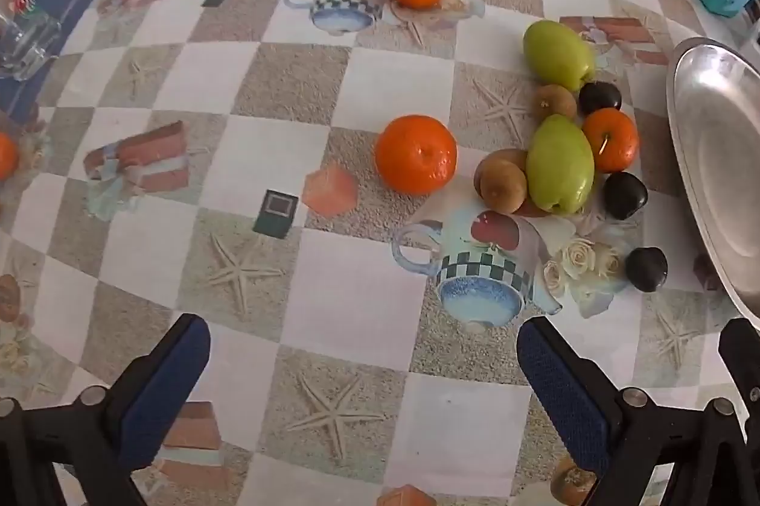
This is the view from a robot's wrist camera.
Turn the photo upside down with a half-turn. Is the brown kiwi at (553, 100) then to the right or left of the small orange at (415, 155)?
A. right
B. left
B.
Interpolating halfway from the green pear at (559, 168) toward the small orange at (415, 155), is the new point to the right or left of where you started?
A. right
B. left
B.
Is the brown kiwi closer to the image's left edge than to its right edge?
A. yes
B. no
B.
